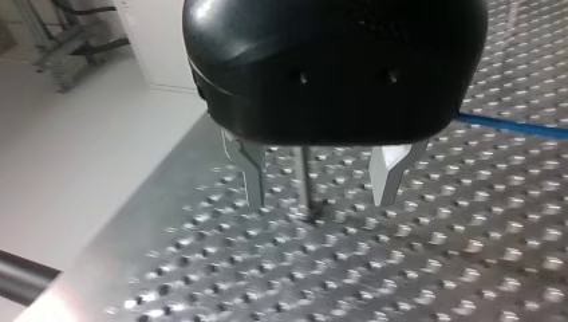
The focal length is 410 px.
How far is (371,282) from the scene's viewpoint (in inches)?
8.98

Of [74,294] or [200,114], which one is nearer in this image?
[74,294]

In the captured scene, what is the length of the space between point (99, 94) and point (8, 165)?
1.577ft

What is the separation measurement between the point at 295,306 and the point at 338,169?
4.30 inches

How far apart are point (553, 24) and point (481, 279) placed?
1.035ft

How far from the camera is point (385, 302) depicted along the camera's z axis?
0.218 metres

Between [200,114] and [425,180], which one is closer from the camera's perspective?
[425,180]

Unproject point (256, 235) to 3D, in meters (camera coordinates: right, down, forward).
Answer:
(-0.020, 0.042, 0.261)

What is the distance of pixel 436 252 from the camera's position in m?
0.237

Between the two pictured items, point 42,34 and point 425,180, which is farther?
point 42,34

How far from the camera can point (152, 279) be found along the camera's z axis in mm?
247

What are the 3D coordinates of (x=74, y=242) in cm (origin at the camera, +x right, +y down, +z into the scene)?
(-64.9, 22.0, 124.8)

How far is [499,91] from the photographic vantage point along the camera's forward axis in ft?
1.106

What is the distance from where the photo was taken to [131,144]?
1.545 m

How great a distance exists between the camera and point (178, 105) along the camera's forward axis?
5.543 feet

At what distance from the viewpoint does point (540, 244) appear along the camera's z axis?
0.232 metres

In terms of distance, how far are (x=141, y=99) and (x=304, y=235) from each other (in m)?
1.667

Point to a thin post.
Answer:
(306, 176)
